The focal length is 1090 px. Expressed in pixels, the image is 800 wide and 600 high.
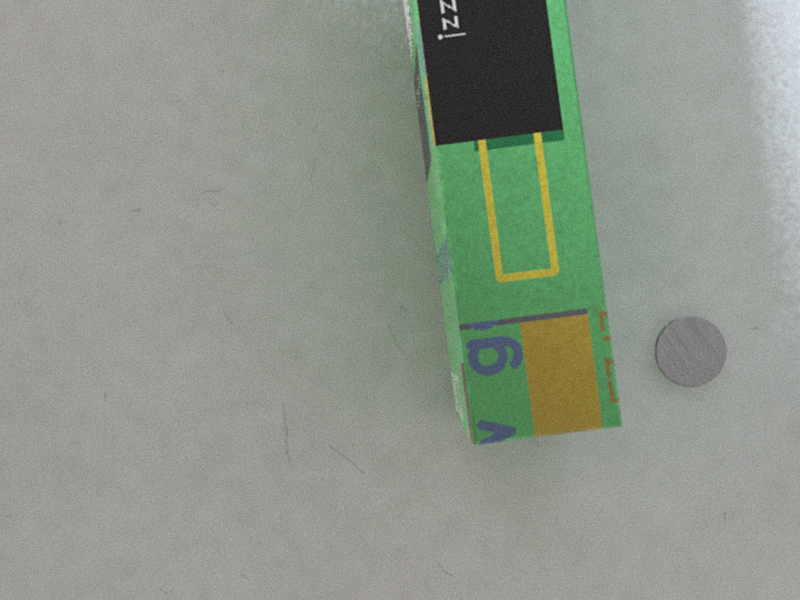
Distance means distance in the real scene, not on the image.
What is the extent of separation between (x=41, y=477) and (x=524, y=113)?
0.196 m

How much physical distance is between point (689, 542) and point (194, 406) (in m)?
0.165

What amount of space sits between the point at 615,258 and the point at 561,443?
0.203 ft

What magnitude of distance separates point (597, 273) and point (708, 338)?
9.7 centimetres

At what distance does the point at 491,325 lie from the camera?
10.60 inches

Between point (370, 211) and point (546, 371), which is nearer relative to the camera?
point (546, 371)

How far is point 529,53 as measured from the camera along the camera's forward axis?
27.1cm

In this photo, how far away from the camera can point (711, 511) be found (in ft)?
1.151

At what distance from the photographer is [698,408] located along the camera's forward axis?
1.153ft

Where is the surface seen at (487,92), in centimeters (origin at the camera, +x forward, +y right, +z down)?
(27.1, 2.2, -5.1)

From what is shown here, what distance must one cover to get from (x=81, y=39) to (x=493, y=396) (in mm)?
187

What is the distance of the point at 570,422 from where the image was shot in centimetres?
26.9

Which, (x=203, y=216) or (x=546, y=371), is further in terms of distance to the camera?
(x=203, y=216)

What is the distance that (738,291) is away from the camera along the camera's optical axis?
0.353m

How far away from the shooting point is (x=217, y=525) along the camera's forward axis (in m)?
0.351

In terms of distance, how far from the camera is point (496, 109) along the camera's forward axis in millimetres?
271

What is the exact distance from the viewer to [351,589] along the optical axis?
35.0 cm

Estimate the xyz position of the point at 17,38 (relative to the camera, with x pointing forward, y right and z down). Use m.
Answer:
(0.355, -0.124, -0.085)

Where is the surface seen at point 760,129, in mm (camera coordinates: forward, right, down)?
(354, 117, -55)

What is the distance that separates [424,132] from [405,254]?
0.151ft
